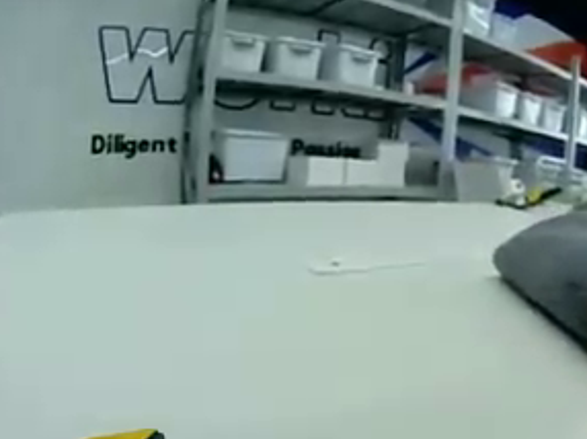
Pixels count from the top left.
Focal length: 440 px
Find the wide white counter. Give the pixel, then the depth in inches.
(x=364, y=392), 8 inches
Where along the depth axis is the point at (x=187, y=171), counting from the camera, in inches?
about 100 inches
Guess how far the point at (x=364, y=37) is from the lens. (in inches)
about 117 inches
